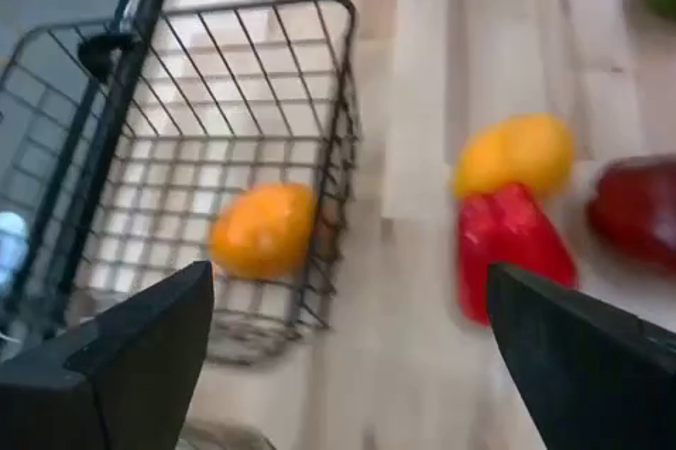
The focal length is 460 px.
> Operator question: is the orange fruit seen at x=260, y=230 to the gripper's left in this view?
yep
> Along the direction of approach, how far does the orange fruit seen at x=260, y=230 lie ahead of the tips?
0.180 meters
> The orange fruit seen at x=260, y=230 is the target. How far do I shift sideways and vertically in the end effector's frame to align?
0.044 meters to the left, 0.067 meters down
